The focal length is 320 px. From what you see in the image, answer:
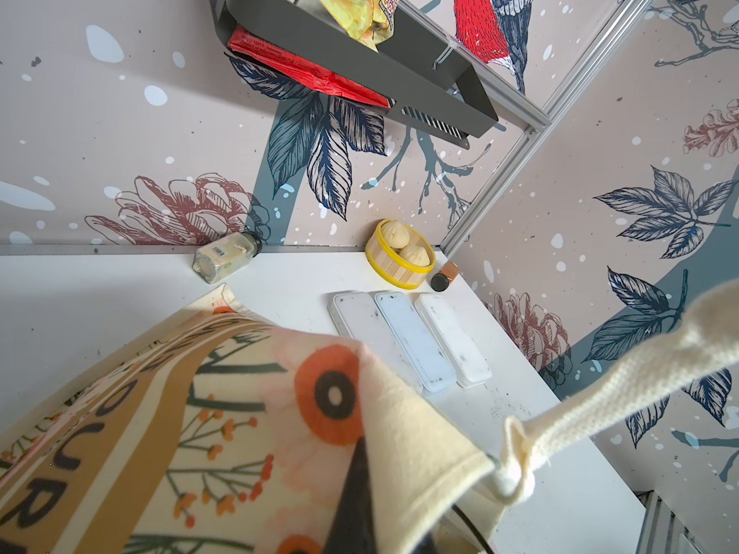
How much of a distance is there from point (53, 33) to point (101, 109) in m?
0.073

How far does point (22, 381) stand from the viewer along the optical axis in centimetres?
32.2

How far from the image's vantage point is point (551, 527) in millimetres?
512

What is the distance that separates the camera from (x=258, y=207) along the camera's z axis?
23.00 inches

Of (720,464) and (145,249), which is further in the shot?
(720,464)

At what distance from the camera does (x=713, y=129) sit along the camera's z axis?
1.932ft

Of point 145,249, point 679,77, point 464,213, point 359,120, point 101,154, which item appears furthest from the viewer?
point 464,213

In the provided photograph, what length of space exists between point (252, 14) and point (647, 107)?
2.668ft

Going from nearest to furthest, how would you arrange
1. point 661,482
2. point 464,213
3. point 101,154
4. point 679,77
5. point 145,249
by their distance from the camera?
point 101,154 < point 145,249 < point 679,77 < point 661,482 < point 464,213

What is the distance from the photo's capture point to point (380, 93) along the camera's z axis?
0.354m

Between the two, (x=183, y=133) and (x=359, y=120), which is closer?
(x=183, y=133)

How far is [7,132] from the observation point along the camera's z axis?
13.75 inches

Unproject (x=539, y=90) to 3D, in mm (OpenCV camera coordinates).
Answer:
(405, -416, 740)

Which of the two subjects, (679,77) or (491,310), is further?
(491,310)

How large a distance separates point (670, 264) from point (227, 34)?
0.853m

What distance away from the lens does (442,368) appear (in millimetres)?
590

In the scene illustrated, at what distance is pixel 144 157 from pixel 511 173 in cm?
84.0

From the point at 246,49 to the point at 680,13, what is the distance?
868mm

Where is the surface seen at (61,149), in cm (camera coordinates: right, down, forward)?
(-36.5, -14.2, 38.4)

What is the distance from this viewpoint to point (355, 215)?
2.420ft

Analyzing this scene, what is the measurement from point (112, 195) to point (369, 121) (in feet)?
1.360

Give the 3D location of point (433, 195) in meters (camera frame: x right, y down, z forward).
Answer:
(0.172, -0.204, 0.840)

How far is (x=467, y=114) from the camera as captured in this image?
0.443m
